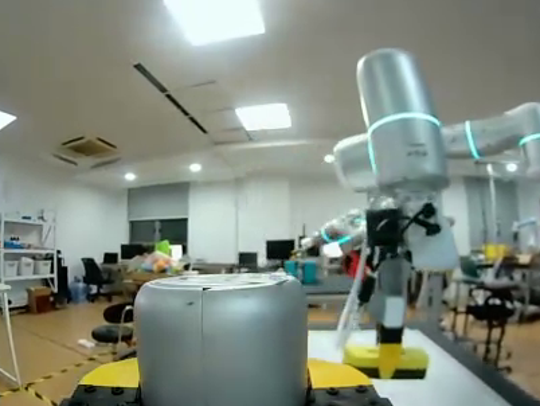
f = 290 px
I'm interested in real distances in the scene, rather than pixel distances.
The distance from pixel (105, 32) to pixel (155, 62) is fifty-eight centimetres.
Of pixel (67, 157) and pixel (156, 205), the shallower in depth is pixel (67, 157).
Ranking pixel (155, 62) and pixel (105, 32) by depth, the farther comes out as pixel (155, 62).
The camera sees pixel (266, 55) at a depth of two hundred twenty-nine centimetres.
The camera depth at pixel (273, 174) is five hundred thirty-three centimetres.
